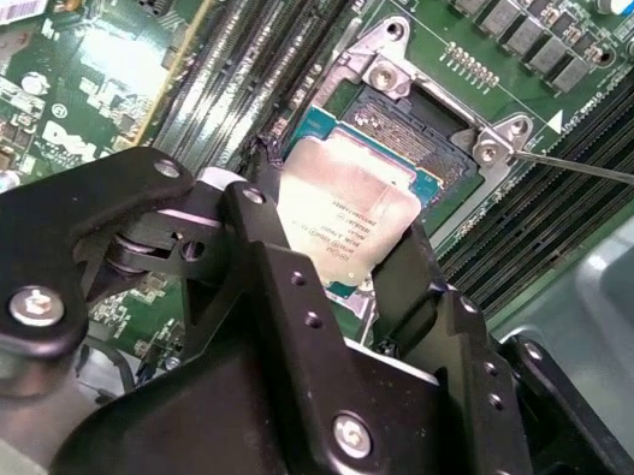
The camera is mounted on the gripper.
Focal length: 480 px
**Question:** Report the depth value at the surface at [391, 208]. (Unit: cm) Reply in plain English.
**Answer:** It's roughly 14.9 cm from the lens.

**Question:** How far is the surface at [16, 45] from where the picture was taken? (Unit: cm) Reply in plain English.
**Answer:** About 12.9 cm.

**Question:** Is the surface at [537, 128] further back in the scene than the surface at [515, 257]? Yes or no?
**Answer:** no

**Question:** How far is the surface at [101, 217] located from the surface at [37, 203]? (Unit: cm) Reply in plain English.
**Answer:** Looks like 1.0 cm.

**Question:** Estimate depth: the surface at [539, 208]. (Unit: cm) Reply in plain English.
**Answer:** The surface at [539, 208] sits about 18.4 cm away.

